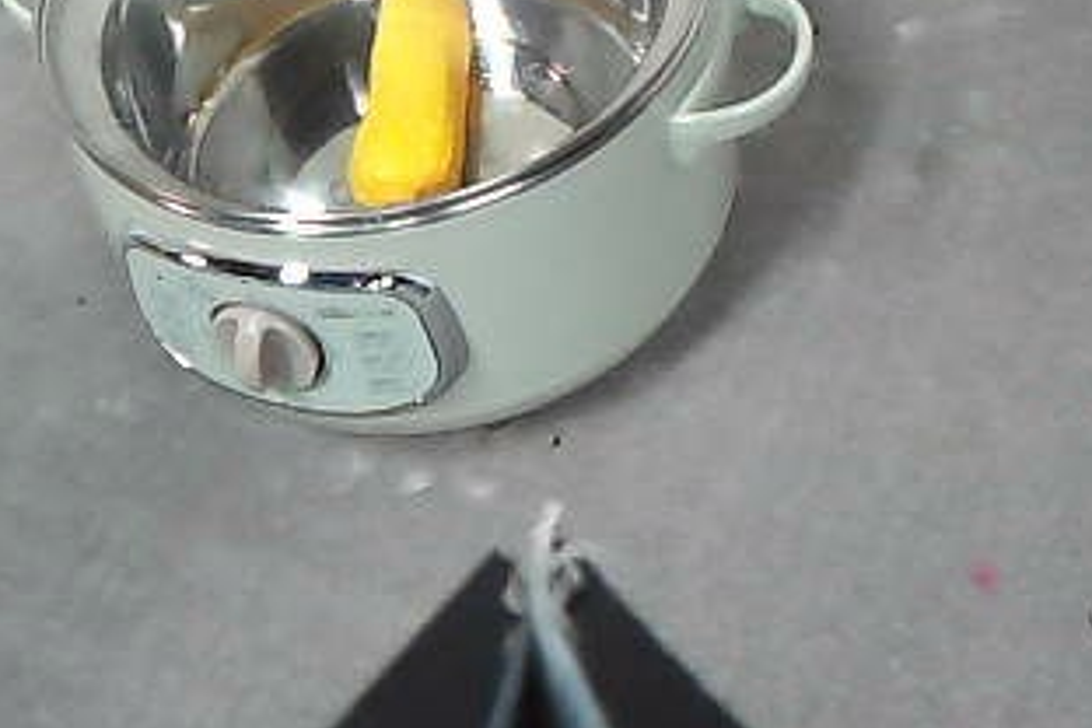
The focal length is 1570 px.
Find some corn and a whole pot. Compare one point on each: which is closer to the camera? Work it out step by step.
Corn: at (418, 82), depth: about 59.4 cm
Whole pot: at (400, 253), depth: about 49.4 cm
Depths: 49.4 < 59.4
Answer: whole pot
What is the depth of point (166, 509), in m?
0.59
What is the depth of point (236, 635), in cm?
55.5
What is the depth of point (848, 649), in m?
0.53
